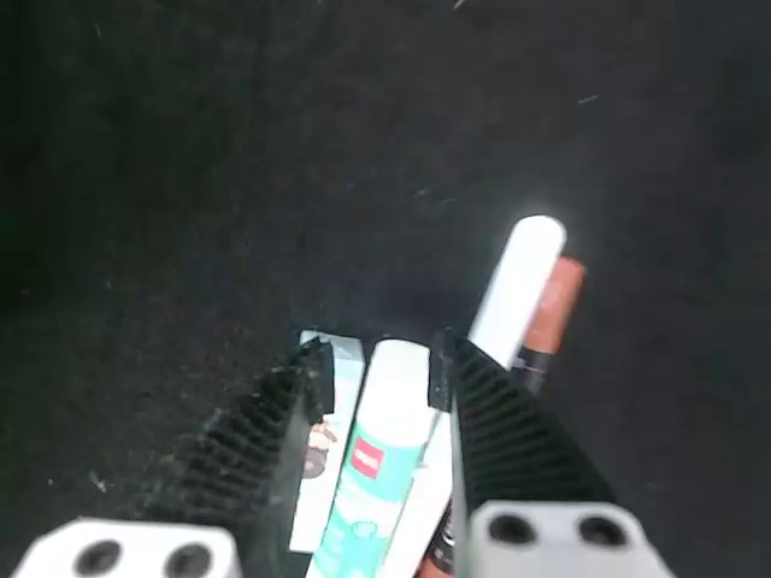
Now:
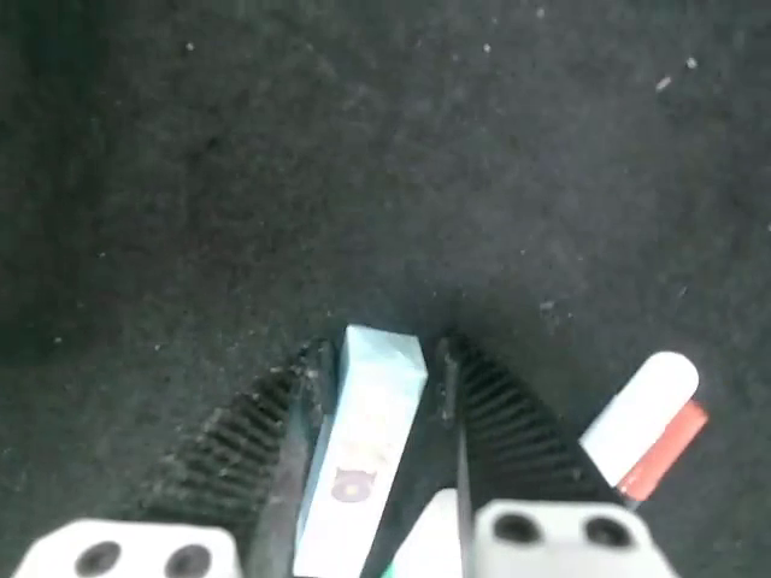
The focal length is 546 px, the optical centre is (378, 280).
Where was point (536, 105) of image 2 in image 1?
[376, 21]
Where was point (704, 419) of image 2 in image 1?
[582, 270]
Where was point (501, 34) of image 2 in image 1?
out of view
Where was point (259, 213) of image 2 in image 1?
[174, 147]
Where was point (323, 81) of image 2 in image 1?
[205, 28]
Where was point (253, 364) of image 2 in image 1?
[194, 284]
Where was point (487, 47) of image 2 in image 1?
out of view
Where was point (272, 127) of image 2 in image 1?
[172, 71]
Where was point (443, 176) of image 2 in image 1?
[317, 91]
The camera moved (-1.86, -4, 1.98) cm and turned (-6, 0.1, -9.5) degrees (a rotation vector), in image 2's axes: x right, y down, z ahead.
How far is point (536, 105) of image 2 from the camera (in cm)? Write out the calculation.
In image 1: (376, 21)
Lens distortion: small
With the camera's turn undone = (376, 21) rotated by (6, -0.1, 9.5) degrees = (425, -49)
Shift in y = -49 - 105 = -154 px
Pixels from centre = -49 - 280 = -329 px
Depth = (focal length * move down - pixels from centre * move ahead) / shift = (546 * (-4) - (-329) * 1.98) / (-154) = (-2184 - (-651.42)) / (-154) = -1532.58 / (-154) = 10.0 cm
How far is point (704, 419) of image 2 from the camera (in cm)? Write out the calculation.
In image 1: (582, 270)
Lens distortion: small
With the camera's turn undone = (582, 270) rotated by (6, -0.1, 9.5) degrees = (585, 247)
Shift in y = 247 - 419 = -172 px
Pixels from centre = 247 - 280 = -33 px
Depth = (focal length * move down - pixels from centre * move ahead) / shift = (546 * (-4) - (-33) * 1.98) / (-172) = (-2184 - (-65.34)) / (-172) = -2118.66 / (-172) = 12.3 cm
